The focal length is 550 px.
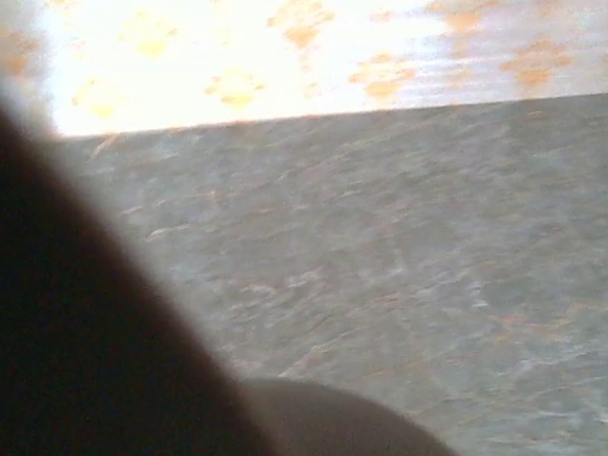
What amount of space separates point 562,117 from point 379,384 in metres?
0.332

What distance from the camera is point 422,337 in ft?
1.205

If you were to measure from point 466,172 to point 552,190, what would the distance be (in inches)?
2.74

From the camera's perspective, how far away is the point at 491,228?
43.2cm

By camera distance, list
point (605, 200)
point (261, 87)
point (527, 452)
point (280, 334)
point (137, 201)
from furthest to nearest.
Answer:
1. point (261, 87)
2. point (137, 201)
3. point (605, 200)
4. point (280, 334)
5. point (527, 452)

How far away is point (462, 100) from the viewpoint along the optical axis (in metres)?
0.554

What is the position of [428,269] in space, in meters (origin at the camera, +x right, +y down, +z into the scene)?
(0.092, 0.031, 0.409)

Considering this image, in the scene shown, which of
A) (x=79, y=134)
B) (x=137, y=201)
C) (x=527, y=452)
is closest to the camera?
(x=527, y=452)

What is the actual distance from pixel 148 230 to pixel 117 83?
0.175m

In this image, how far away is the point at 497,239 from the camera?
42.3 cm

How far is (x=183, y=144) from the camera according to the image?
55.4 centimetres

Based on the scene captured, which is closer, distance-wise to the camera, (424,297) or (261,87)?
(424,297)

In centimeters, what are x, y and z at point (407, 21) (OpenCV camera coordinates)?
(9.2, -18.3, 50.4)

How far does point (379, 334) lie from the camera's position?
1.218 ft

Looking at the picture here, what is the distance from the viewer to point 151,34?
516 millimetres

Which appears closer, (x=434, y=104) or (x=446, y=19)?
(x=446, y=19)

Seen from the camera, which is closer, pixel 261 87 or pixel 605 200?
pixel 605 200

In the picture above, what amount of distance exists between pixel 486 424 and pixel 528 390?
0.036m

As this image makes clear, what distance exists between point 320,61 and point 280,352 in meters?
0.293

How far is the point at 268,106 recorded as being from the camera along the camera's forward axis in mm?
564

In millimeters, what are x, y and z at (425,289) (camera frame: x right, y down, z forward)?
(87, 44, 396)

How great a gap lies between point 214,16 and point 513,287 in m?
0.345

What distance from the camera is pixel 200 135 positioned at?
0.562 metres
